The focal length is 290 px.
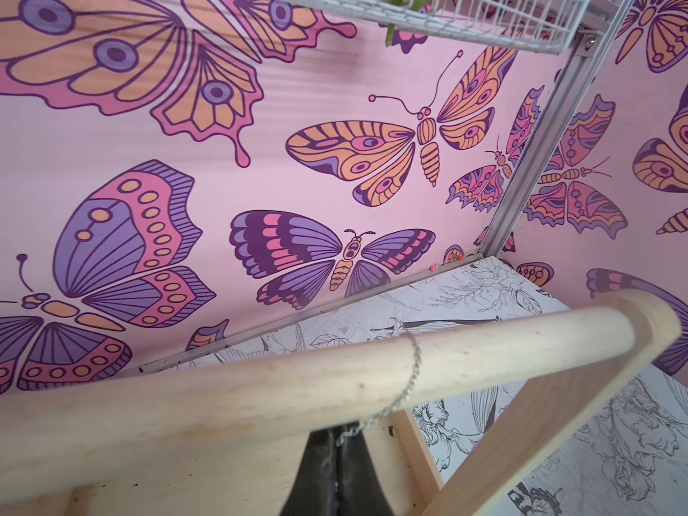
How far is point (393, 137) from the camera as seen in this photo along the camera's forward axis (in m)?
0.377

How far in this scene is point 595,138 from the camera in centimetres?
49.8

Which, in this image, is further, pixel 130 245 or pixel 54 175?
pixel 130 245

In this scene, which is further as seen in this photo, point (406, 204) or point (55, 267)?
point (406, 204)

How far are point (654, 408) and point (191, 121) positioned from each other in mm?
640

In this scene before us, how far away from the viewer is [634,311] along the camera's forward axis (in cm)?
10.5

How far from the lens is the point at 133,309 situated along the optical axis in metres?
0.298

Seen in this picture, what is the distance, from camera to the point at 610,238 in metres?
0.510

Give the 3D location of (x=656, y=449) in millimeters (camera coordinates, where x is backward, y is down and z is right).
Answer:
(-352, 210, 367)

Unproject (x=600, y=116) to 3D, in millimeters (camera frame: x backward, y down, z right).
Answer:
(-487, -221, 427)

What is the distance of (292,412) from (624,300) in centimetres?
12.3

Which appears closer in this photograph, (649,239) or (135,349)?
(135,349)

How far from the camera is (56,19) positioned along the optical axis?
17.8 centimetres

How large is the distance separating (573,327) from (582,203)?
571 millimetres

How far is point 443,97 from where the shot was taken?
38.8cm

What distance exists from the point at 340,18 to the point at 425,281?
1.286ft

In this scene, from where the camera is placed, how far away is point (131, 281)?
0.283 m
